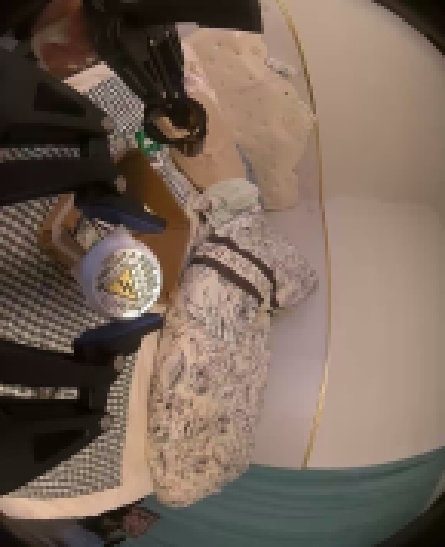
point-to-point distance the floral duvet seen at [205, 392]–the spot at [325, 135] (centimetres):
170.5
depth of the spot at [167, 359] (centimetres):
57.5
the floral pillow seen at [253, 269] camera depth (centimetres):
71.1
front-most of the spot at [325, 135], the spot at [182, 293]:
spot at [182, 293]
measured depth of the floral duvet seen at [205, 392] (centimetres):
59.2
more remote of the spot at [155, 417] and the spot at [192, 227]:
spot at [192, 227]
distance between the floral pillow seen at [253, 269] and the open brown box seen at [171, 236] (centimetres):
31.2
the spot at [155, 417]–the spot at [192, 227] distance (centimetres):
70.7
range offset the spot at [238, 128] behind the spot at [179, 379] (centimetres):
60.3
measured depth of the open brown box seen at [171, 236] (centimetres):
53.7
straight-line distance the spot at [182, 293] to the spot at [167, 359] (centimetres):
20.9
